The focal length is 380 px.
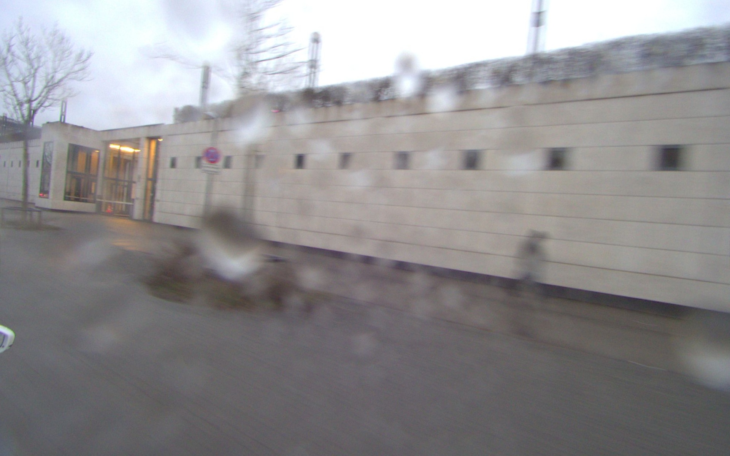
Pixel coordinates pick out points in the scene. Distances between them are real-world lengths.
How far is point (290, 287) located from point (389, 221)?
7.39 meters

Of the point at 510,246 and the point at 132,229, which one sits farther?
the point at 132,229

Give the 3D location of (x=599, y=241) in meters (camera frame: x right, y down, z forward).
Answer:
(5.95, 0.09, 9.62)

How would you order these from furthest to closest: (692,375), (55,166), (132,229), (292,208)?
(55,166) > (132,229) > (292,208) > (692,375)

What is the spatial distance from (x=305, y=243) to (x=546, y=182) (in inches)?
355

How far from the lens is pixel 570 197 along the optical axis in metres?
10.0

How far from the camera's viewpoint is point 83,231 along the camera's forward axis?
46.3ft

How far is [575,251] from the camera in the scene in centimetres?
991

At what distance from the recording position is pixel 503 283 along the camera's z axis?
426 inches

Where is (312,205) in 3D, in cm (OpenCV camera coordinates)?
(-219, -128, 1506)

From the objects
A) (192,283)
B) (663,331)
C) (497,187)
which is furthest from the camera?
(497,187)

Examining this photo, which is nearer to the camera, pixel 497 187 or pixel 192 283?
pixel 192 283

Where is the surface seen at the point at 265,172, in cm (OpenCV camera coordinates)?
(-448, -280, 1661)

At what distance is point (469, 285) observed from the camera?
33.6ft

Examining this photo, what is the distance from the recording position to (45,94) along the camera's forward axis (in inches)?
556

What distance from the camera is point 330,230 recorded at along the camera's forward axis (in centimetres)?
1448

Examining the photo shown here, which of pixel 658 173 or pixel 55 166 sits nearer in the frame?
pixel 658 173

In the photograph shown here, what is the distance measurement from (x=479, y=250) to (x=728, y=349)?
5.99m

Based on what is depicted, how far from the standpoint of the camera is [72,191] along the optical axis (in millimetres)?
29179

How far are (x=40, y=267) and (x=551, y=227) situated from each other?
11.7m

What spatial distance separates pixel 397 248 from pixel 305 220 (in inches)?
173

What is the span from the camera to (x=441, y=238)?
12.0 metres

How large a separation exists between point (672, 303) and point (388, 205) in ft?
26.6
